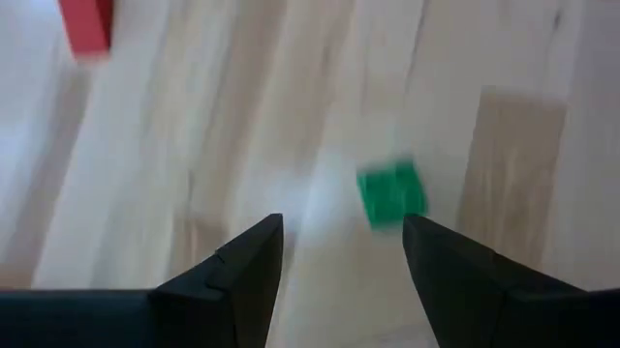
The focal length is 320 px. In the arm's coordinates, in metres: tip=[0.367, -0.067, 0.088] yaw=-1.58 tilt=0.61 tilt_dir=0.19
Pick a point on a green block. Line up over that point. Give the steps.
Green block: at (391, 193)
Going straight down, the gripper lands at: (349, 242)
Gap right in the image ~ 0.024 m
Gap up in the image ~ 0.024 m
Image right, in the arm's axes = (cos(yaw), sin(yaw)) = (cos(-1.58), sin(-1.58)) = (-0.009, -1.000)
Image up, in the arm's axes = (-sin(yaw), cos(yaw)) = (1.000, -0.009)
Move = gap right * image right + gap up * image up = 0.024 * (-0.009, -1.000) + 0.024 * (1.000, -0.009) = (0.024, -0.024) m
Target = tip + move = (0.367, -0.067) + (0.024, -0.024) = (0.391, -0.091) m
Length of the move = sqrt(0.024**2 + (-0.024)**2) = 0.034 m
Lined up already (within 0.02 m)? 0.034 >= 0.02, so no
